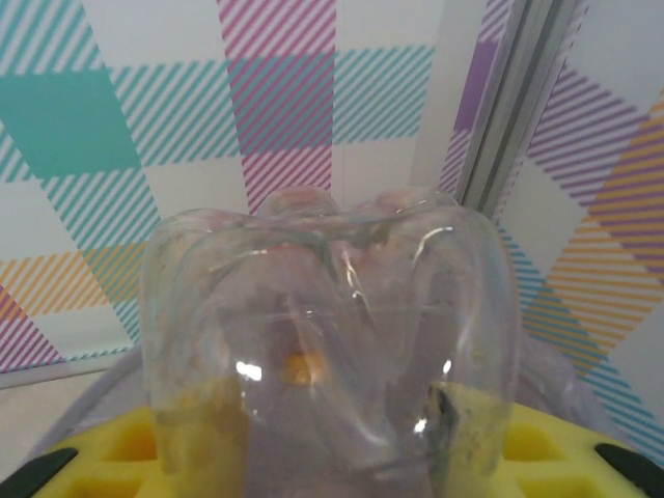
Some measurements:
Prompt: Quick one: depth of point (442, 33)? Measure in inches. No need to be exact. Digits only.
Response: 13

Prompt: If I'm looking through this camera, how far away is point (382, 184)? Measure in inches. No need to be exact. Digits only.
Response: 17

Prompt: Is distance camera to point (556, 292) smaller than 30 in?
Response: Yes

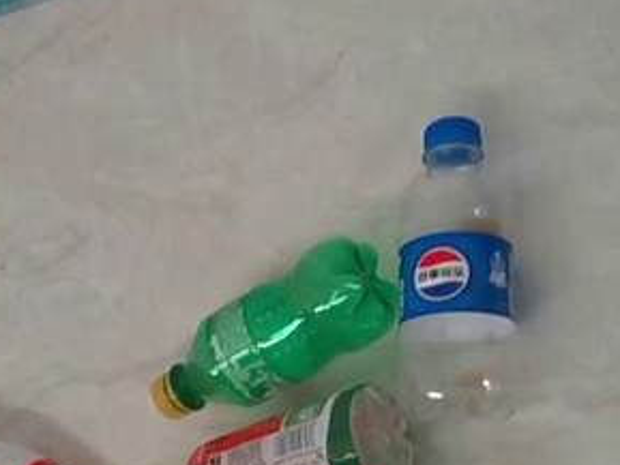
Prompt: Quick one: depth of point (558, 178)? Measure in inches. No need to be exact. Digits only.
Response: 18

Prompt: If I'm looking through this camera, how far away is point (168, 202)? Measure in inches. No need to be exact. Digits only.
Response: 24

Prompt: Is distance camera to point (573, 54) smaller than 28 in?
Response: Yes

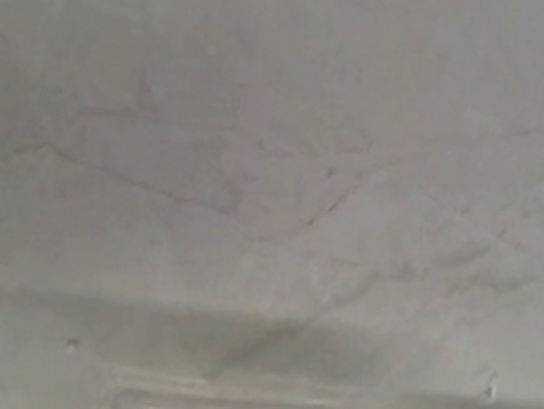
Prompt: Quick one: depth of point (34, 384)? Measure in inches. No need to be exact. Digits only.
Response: 9

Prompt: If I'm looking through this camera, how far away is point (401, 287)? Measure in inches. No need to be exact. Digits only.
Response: 11

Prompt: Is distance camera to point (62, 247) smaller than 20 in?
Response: Yes

